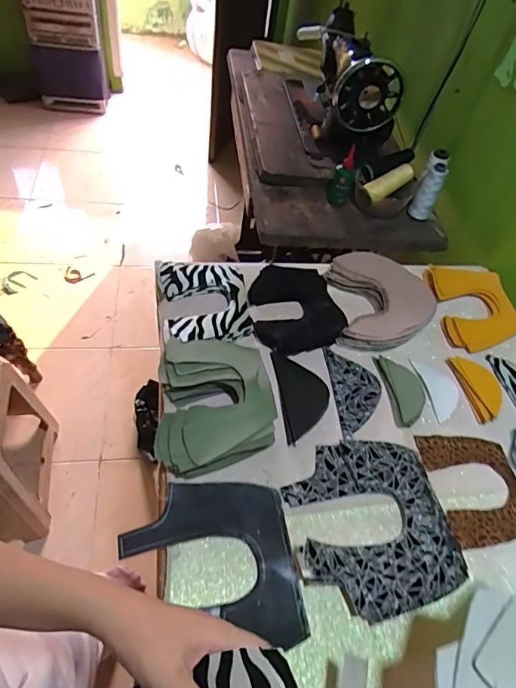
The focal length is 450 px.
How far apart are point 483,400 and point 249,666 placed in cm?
51.5

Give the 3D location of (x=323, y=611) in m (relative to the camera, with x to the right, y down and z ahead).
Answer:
(0.069, 0.282, 0.479)

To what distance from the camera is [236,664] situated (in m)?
0.299

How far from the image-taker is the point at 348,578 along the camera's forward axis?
0.484 metres

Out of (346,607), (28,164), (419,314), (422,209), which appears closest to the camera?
(346,607)

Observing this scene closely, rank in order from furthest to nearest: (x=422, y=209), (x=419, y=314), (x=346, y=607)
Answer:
(x=422, y=209) → (x=419, y=314) → (x=346, y=607)

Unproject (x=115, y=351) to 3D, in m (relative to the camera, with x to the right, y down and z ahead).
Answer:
(-0.474, 0.026, 1.504)

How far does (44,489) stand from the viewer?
1170mm

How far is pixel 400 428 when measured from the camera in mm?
623

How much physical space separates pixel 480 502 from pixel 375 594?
193 mm

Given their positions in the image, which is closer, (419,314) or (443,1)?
(419,314)

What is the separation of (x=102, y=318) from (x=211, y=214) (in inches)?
29.60

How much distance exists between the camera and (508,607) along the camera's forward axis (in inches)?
14.59

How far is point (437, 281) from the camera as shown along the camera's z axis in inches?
31.03

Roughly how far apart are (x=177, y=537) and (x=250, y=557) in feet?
0.274

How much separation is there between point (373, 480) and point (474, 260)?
52.7cm

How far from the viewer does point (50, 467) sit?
1.191 metres

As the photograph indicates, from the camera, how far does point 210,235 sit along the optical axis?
5.445 feet

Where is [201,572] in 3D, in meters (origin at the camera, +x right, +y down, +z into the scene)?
(-0.061, 0.246, 0.488)

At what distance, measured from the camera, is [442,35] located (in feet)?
3.457

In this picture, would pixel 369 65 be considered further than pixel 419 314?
Yes

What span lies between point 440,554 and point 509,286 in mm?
498

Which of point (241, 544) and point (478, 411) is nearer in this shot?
point (241, 544)
